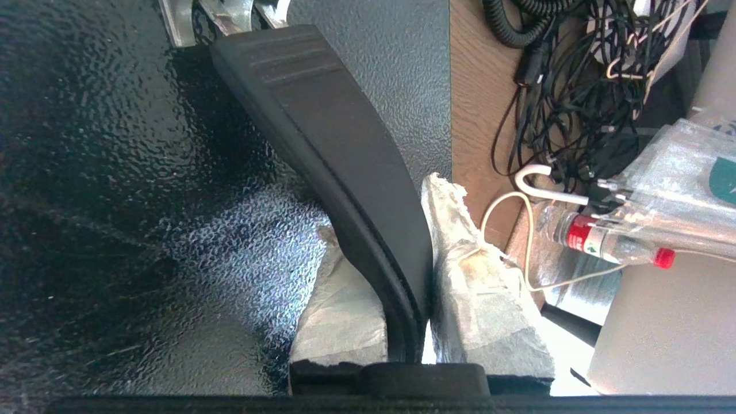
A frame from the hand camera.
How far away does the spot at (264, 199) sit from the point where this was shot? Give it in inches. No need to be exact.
8
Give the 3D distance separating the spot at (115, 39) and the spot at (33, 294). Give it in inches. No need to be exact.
4
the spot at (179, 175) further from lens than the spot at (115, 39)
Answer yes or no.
yes
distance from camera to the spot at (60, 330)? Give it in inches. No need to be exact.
6
